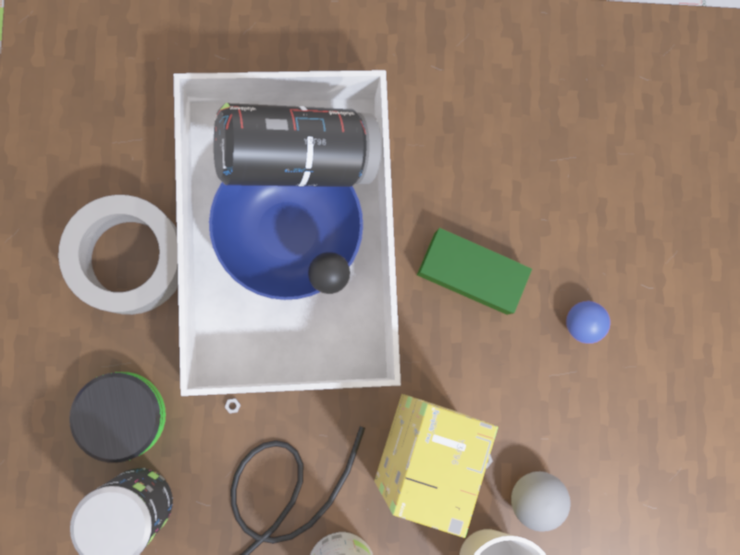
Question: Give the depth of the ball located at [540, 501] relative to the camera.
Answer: 76.7cm

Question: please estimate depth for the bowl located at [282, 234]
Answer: 82.1cm

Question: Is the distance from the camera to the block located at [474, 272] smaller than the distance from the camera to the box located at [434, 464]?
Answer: No

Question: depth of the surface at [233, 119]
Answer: 68.6cm

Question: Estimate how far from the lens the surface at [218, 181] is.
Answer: 82.5cm

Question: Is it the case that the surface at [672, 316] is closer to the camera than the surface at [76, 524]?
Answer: No

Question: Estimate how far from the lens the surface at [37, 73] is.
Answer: 82.4cm

